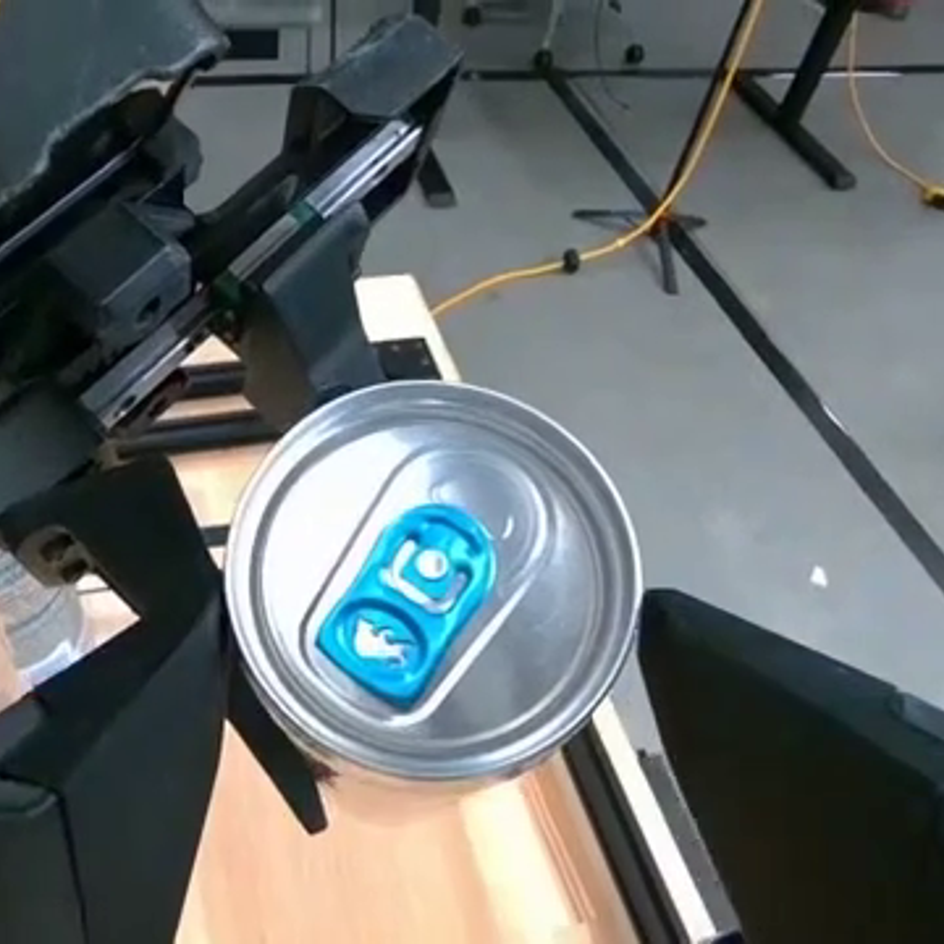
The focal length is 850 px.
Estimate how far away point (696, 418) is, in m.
1.939
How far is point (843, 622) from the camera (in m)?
1.612
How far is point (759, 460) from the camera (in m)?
1.870
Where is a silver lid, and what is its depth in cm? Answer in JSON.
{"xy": [418, 454], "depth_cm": 11.2}
